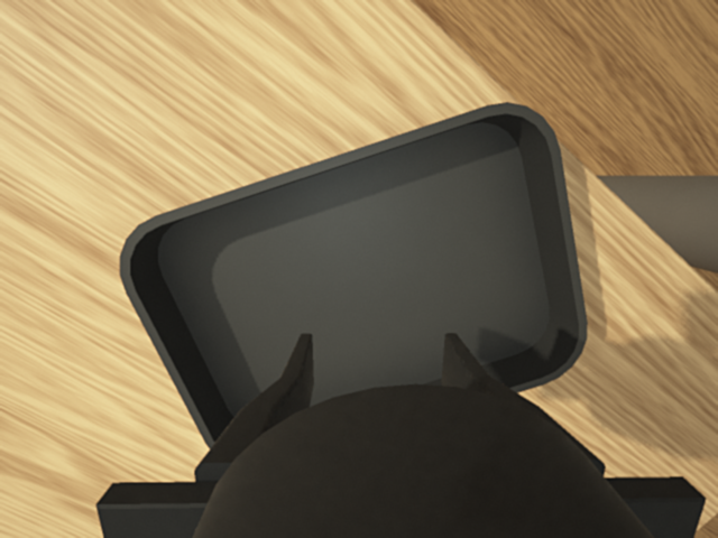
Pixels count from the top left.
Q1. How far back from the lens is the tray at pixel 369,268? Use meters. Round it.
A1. The tray at pixel 369,268 sits about 0.24 m away.

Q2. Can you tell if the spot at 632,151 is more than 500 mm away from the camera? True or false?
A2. true

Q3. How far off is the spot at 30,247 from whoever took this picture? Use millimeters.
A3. Its depth is about 221 mm.

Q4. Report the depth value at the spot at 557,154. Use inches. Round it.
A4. That's 8 in.

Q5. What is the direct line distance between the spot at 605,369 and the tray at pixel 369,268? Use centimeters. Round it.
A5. 20 cm or so.

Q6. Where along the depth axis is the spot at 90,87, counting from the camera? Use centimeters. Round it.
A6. Approximately 20 cm.

